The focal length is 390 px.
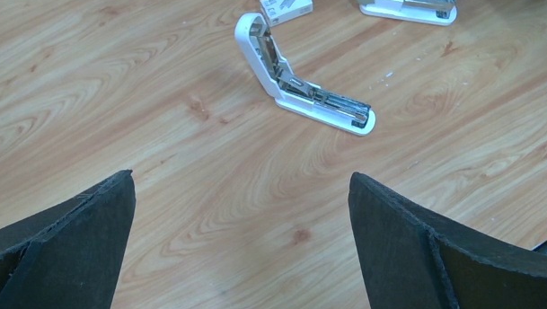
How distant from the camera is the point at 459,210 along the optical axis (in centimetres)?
38.1

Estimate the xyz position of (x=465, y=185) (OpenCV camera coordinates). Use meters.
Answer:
(0.184, 0.029, 0.389)

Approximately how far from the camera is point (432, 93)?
42.0cm

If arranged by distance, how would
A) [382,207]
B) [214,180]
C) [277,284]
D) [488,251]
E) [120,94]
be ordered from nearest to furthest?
[488,251], [382,207], [277,284], [214,180], [120,94]

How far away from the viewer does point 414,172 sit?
39.3cm

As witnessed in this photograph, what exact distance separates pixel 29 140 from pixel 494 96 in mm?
500

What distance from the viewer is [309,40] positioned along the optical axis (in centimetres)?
44.1

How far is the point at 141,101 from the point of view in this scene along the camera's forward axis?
418 millimetres

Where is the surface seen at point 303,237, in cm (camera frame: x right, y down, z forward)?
(2.7, 7.8, 37.3)

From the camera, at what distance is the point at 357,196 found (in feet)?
0.462

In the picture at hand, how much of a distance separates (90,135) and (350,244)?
29.1cm

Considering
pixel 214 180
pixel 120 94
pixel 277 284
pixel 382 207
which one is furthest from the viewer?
pixel 120 94

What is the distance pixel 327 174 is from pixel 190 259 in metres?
0.155

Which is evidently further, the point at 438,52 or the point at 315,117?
the point at 438,52

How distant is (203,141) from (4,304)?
0.343 metres

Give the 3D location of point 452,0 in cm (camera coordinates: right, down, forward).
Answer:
(19.2, -16.7, 42.4)

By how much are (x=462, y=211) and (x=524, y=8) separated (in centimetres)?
25.5

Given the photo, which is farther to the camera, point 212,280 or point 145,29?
point 145,29

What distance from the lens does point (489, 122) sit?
1.342ft

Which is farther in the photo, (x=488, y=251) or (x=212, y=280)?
(x=212, y=280)

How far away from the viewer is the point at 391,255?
112mm

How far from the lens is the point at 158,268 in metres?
0.364
